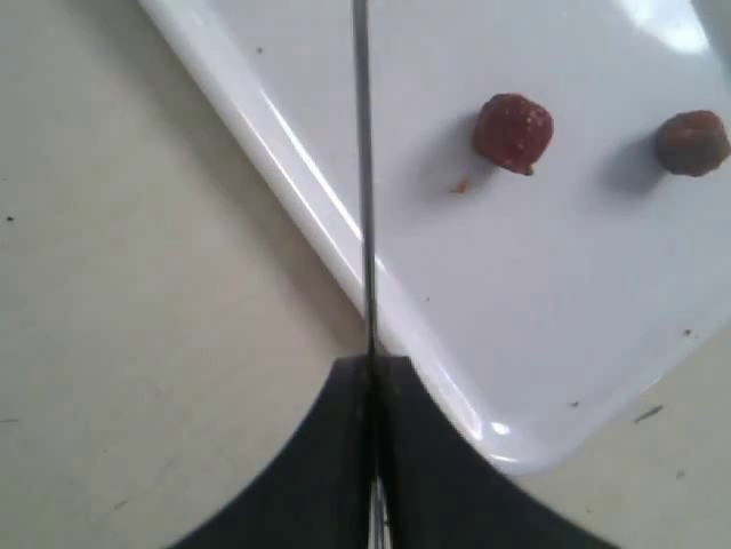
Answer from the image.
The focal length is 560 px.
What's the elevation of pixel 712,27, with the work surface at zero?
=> It's 0.000 m up.
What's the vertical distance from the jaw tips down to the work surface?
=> The drop is 0.086 m.
